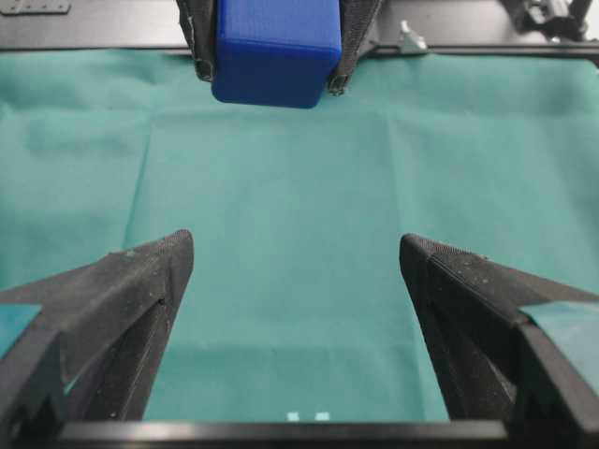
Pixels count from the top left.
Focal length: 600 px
Where in the image do you see a black rail, and how far from the camera (in centimeters)? Answer "NOT_FOUND" if you can't see it.
<468, 50>, 64.6 centimeters
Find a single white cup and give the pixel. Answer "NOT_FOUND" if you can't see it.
NOT_FOUND
